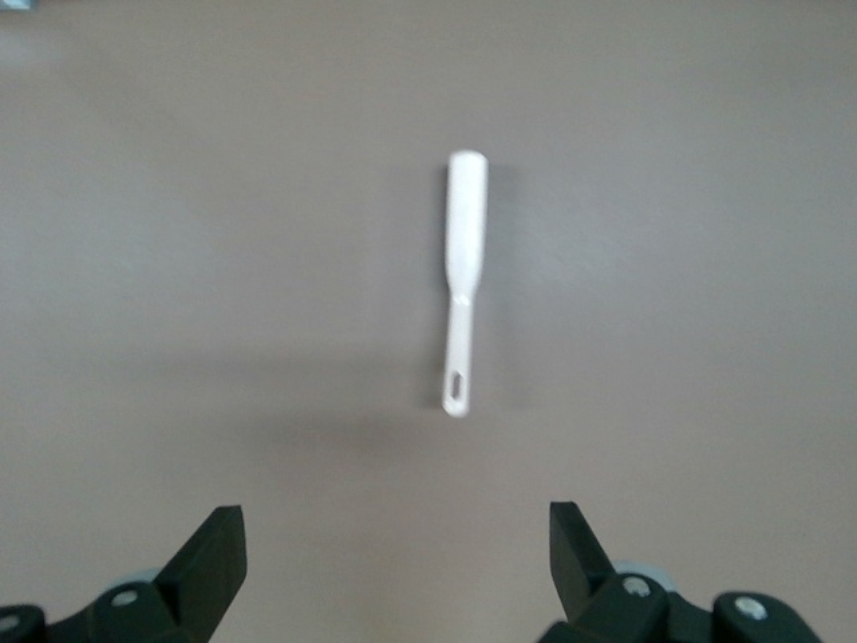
Along the tool axis, the white component located at (469, 166) sits beyond the tool tip by 400 millimeters.
Aligning the TCP with the white component located at (469, 166) requires a shift to the right.
Going by the hand-eye camera, the hand must shift toward the white component located at (469, 166) up.
